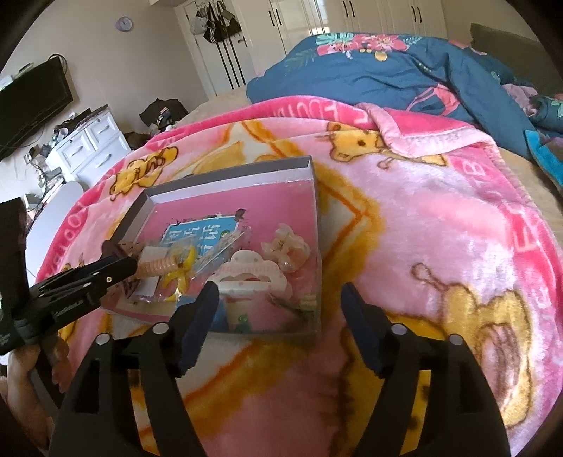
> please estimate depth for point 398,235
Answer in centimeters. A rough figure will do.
Around 20 centimeters.
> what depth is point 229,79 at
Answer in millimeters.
Around 2532 millimeters.
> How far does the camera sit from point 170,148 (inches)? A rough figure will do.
Around 20 inches.
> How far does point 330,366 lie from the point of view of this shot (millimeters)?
Around 142 millimeters.
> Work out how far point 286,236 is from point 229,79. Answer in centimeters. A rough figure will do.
Around 331 centimeters.
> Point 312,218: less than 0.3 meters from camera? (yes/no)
Yes.
